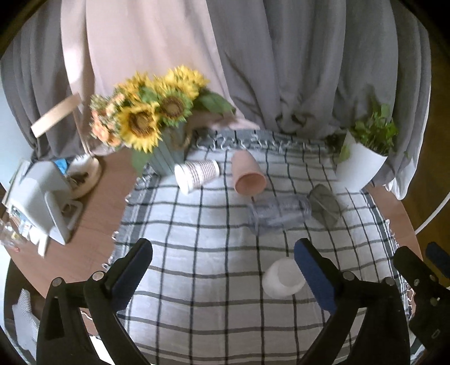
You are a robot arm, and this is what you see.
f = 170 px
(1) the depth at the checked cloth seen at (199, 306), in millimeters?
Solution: Around 249 millimeters.
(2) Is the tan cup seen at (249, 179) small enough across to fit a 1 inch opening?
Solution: No
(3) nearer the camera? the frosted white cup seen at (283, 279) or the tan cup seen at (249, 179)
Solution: Should be the frosted white cup.
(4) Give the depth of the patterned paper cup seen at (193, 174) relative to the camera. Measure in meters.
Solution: It's roughly 0.383 meters from the lens.
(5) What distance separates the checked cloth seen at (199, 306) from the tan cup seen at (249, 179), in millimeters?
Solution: About 301 millimeters.
